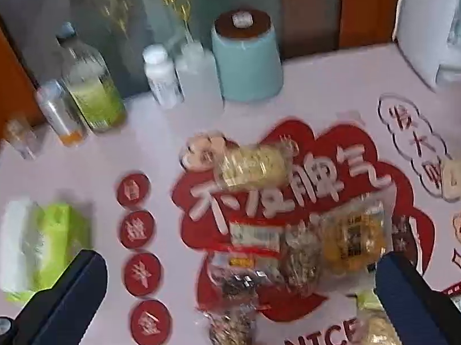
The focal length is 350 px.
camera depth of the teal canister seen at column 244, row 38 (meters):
0.495
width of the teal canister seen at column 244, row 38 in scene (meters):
0.097
